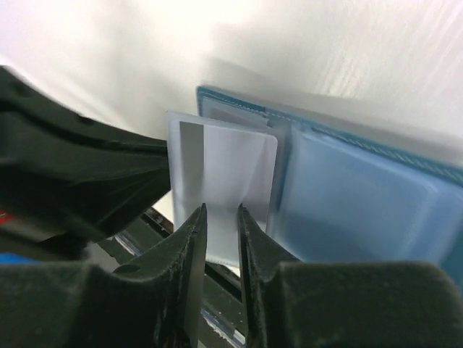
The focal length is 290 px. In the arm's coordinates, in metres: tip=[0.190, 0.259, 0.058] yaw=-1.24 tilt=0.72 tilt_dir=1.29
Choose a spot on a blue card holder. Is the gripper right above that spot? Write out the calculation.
Blue card holder: pixel (354, 199)
Going straight down, the gripper lands at: (233, 204)
Gap right in the image ≈ 0.055 m
Gap up in the image ≈ 0.006 m
Image right, in the arm's axes = (cos(yaw), sin(yaw)) = (cos(-1.24), sin(-1.24)) = (0.325, -0.946)
Image up, in the arm's axes = (-sin(yaw), cos(yaw)) = (0.946, 0.325)
Move = gap right × image right + gap up × image up = 0.055 × (0.325, -0.946) + 0.006 × (0.946, 0.325) = (0.024, -0.050) m
Target = tip + move = (0.190, 0.259) + (0.024, -0.050) = (0.214, 0.209) m
Distance to move = √(0.024² + (-0.050)²) = 0.055 m
Lined up (within 0.02 m)? 0.055 ≥ 0.02, so no
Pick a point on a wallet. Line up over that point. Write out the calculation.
Wallet: pixel (338, 195)
Going straight down, the gripper lands at: (233, 204)
Gap right in the image ≈ 0.046 m
Gap up in the image ≈ 0.005 m
Image right, in the arm's axes = (cos(yaw), sin(yaw)) = (cos(-1.24), sin(-1.24)) = (0.325, -0.946)
Image up, in the arm's axes = (-sin(yaw), cos(yaw)) = (0.946, 0.325)
Move = gap right × image right + gap up × image up = 0.046 × (0.325, -0.946) + 0.005 × (0.946, 0.325) = (0.020, -0.042) m
Target = tip + move = (0.190, 0.259) + (0.020, -0.042) = (0.210, 0.217) m
Distance to move = √(0.020² + (-0.042)²) = 0.047 m
Lined up before the move (within 0.02 m)? 0.047 ≥ 0.02, so no
